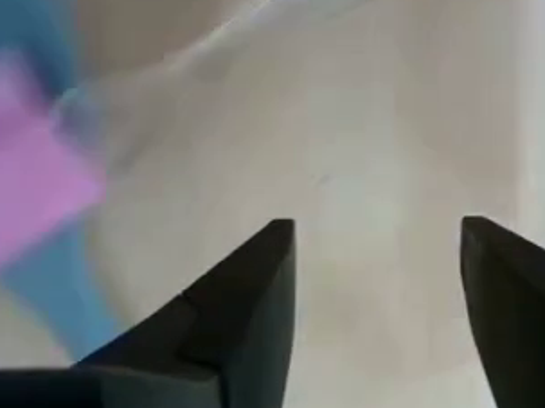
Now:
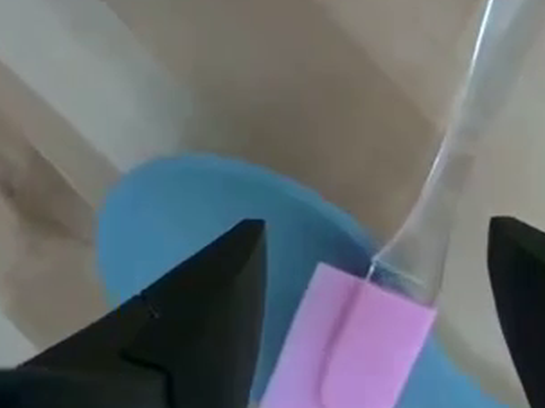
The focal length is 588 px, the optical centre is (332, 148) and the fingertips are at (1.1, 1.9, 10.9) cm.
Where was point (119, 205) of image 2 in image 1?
out of view
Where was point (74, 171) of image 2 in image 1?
out of view
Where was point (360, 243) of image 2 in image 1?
[60, 67]
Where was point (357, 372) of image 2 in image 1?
out of view
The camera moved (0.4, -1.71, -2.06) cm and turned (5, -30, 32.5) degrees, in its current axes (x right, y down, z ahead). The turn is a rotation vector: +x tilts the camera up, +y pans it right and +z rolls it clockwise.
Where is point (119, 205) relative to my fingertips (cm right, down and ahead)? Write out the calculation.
In image 1: out of view, so can't triangulate
Estimated depth ≈ 15.1 cm
Right of the camera = (x - centre x) * depth / focal length = (119 - 332) * 15.1 / 588 = -5.5 cm
Down from the camera = (y - centre y) * depth / focal length = (205 - 148) * 15.1 / 588 = 1.5 cm
Offset = (right, down, depth) - fingertips = (-5.5, 1.5, 15.1) - (1.1, 1.9, 10.9) = (-6.6, -0.4, 4.2) cm
Between the fingers? no
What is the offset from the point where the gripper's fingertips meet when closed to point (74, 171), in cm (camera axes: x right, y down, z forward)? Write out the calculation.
In image 1: out of view, so can't triangulate
Estimated depth ≈ 17.0 cm
Right of the camera = (x - centre x) * depth / focal length = (74 - 332) * 17.0 / 588 = -7.5 cm
Down from the camera = (y - centre y) * depth / focal length = (171 - 148) * 17.0 / 588 = 0.7 cm
Offset = (right, down, depth) - fingertips = (-7.5, 0.7, 17.0) - (1.1, 1.9, 10.9) = (-8.6, -1.2, 6.1) cm
Between the fingers? no
